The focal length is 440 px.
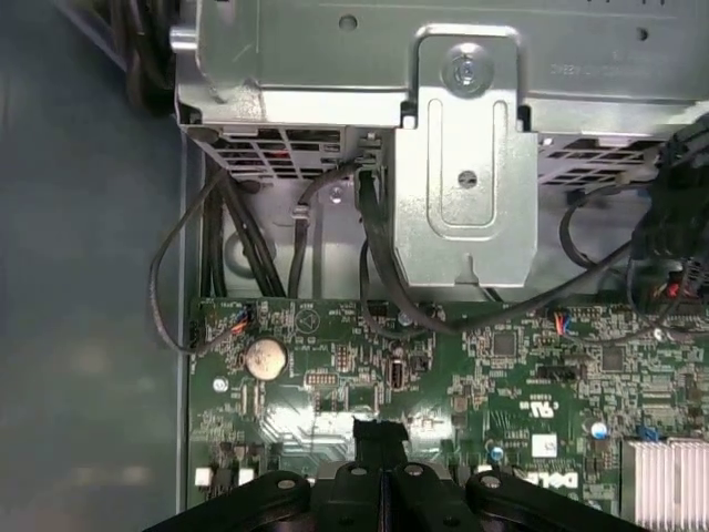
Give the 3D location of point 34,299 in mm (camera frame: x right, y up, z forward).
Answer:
(-86, -7, 118)

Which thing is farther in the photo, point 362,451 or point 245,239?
point 245,239

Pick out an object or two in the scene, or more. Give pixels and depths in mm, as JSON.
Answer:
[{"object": "green motherboard", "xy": [499, 367], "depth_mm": 232}]

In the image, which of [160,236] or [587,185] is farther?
[587,185]

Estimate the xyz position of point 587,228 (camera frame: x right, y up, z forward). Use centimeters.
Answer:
(13.4, 2.5, 24.8)

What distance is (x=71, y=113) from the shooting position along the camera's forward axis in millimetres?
132

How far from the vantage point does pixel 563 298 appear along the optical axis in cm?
23.8

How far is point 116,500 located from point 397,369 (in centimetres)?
12.8

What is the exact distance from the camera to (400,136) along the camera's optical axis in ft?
0.486

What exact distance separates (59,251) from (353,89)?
0.105 m

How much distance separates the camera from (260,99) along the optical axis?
149 mm

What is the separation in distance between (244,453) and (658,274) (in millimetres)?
245

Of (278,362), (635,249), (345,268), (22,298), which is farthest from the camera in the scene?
(345,268)

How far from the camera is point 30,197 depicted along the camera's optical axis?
0.116m

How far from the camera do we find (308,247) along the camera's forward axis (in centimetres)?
24.6

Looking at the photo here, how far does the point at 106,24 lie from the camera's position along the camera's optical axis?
14.4 centimetres

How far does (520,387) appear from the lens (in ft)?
0.760

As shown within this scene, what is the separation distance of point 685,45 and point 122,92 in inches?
7.94
